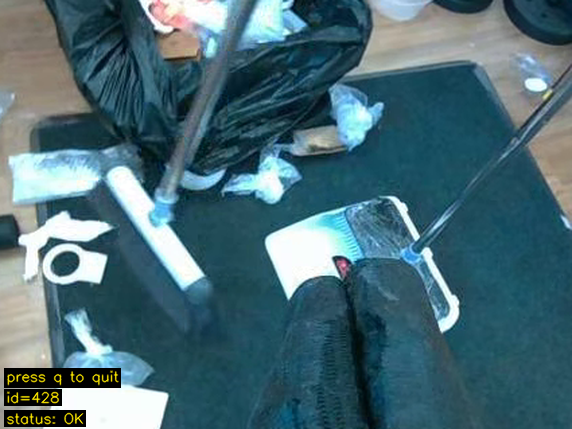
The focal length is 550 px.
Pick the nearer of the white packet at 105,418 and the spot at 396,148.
white packet at 105,418
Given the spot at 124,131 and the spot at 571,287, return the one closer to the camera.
spot at 124,131
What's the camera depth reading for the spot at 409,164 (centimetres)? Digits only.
100.1
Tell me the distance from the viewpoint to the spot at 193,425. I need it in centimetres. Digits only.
76.4
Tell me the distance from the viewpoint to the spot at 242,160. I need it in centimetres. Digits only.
92.7
